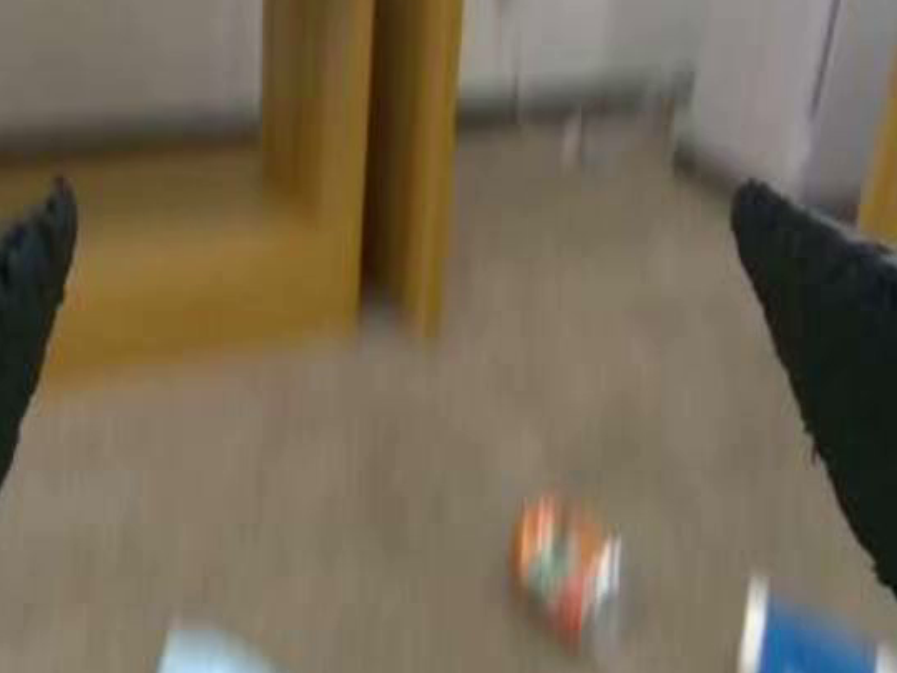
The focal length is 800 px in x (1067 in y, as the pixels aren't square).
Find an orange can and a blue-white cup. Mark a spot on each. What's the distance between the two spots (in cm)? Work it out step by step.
Orange can: pixel (567, 570), depth ≈ 69.0 cm
Blue-white cup: pixel (816, 667), depth ≈ 61.9 cm
Gap across the image ≈ 18.1 cm
Depth gap = 69.0 − 61.9 = 7.1 cm
Straight-line distance = √(gap across the image² + depth gap²) = √(18.1² + 7.1²) = 19.4 cm
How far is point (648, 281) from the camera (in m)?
1.251
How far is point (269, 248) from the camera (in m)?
1.020
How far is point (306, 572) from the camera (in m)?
0.730
